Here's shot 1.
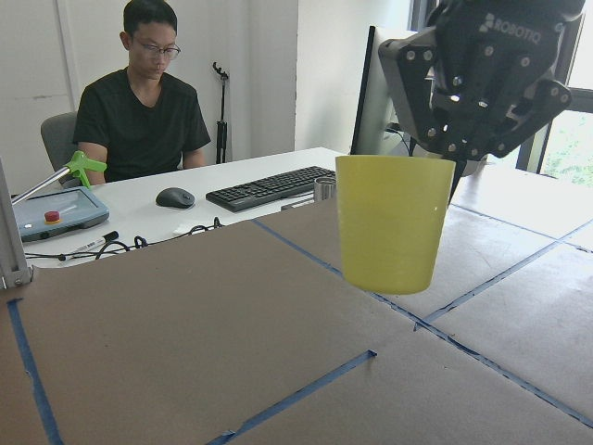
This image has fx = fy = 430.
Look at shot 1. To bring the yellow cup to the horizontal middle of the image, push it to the left.
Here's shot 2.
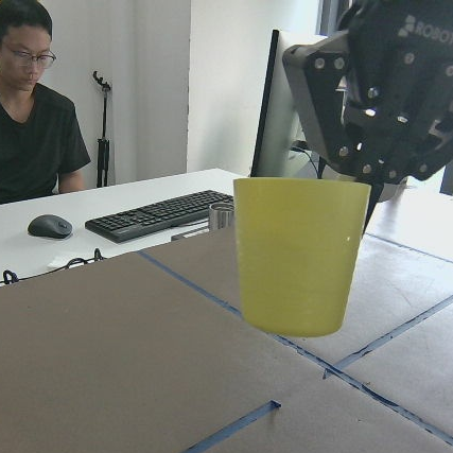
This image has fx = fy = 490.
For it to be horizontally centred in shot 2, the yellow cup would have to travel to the left.
